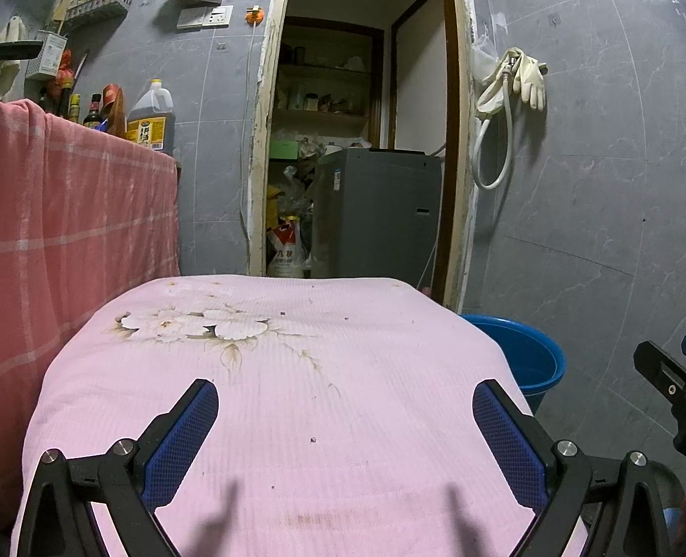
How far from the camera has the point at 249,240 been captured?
85.2cm

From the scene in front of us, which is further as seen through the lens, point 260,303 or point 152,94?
point 152,94

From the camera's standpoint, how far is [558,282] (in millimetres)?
745

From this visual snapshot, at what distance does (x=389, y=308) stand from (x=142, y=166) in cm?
50.2

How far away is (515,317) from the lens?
3.035 feet

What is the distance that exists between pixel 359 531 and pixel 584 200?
3.013ft

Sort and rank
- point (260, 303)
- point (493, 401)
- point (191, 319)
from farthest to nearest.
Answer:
point (260, 303), point (191, 319), point (493, 401)

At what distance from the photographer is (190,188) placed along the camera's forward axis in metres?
0.756

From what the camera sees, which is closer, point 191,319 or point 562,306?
point 191,319

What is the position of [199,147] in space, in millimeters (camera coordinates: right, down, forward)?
(-403, -374, 732)

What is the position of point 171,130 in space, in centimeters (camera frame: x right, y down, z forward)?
(-46.8, -41.4, 66.8)

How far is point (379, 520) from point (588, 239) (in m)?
0.873

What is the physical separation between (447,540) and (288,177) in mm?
1880

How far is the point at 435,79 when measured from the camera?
1.349 metres

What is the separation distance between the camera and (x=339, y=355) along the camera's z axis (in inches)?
9.43

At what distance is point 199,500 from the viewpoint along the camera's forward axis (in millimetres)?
103

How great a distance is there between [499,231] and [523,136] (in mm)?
368

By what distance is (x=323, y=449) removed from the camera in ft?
0.477

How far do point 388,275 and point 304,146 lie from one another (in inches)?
43.46

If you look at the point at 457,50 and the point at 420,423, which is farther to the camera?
the point at 457,50

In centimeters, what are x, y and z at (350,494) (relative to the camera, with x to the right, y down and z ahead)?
(0.3, 10.2, 11.8)

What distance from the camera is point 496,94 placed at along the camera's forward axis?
78.2 centimetres

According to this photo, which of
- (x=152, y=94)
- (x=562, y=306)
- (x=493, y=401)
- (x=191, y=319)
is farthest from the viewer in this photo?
(x=562, y=306)
